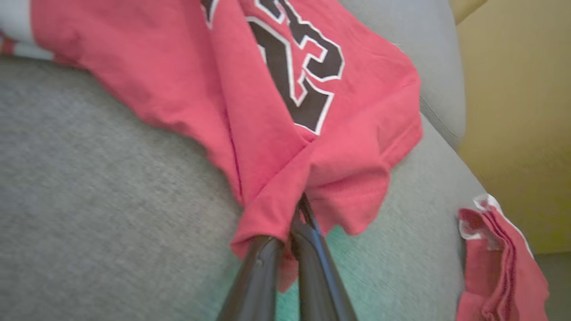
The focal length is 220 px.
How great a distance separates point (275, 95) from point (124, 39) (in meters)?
0.067

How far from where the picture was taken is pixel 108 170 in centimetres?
7.9

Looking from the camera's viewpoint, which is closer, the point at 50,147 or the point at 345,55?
the point at 50,147

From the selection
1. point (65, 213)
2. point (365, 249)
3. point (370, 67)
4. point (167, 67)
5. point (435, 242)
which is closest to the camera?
point (65, 213)

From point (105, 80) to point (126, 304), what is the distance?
0.083 meters

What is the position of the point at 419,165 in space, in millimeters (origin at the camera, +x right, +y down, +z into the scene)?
(128, -13, 209)

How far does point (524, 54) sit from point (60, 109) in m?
0.899

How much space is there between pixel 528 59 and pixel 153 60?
2.718ft

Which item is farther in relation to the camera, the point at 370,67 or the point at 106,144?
the point at 370,67

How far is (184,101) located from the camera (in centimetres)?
9.4

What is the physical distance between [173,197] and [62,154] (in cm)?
3.9

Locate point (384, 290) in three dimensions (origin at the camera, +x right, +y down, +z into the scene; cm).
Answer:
(5.9, 6.7, 12.9)

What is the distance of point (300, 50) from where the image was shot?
14.7 cm

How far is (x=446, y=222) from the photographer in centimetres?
19.9

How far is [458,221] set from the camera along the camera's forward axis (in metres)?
0.214

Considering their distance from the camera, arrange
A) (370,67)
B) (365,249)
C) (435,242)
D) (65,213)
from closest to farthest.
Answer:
1. (65,213)
2. (365,249)
3. (435,242)
4. (370,67)

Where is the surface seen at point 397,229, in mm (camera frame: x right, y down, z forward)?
(79, 36, 154)

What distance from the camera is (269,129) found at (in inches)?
3.89

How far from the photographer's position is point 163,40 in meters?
0.099

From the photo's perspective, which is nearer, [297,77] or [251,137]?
[251,137]

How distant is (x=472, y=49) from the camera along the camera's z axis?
29.98 inches

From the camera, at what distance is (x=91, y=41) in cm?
8.0

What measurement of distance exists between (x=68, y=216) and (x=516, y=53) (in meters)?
0.929
